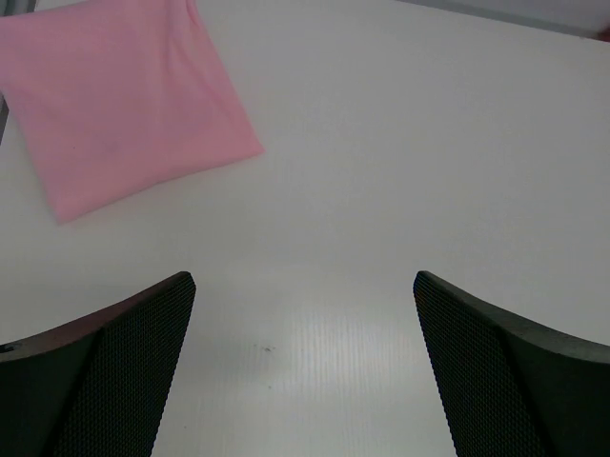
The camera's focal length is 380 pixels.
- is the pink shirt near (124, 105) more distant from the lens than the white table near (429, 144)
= No.
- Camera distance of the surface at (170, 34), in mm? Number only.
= 379
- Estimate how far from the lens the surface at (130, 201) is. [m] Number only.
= 0.356
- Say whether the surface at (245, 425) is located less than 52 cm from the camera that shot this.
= Yes.
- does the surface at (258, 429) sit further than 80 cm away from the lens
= No.
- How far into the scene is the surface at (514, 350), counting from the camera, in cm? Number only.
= 7.9
